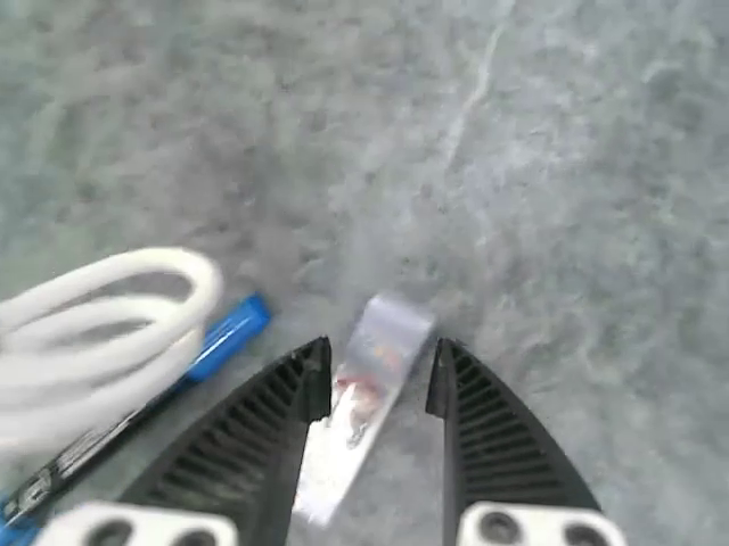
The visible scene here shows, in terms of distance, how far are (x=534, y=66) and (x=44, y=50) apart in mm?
145

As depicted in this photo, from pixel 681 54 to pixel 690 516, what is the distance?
0.385 feet

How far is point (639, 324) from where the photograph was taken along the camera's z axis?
0.428 ft

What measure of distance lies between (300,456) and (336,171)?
0.07 m

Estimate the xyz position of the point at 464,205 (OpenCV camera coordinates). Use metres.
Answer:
(0.023, -0.018, 0.135)

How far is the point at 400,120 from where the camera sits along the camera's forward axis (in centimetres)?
13.7

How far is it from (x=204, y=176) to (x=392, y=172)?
0.175 ft

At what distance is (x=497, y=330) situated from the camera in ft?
0.45

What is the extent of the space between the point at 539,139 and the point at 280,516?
0.345 ft

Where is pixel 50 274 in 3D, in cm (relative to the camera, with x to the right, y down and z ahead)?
(-9.7, 0.0, 15.5)

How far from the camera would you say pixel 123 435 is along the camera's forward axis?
154mm

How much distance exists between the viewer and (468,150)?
0.13 meters

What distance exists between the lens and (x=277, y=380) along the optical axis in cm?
11.5

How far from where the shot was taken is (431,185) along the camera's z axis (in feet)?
0.45

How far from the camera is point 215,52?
14.6 cm

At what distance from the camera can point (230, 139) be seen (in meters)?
0.14

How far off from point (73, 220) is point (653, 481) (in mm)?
176

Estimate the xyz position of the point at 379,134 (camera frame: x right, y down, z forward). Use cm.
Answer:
(0.1, -3.7, 13.8)
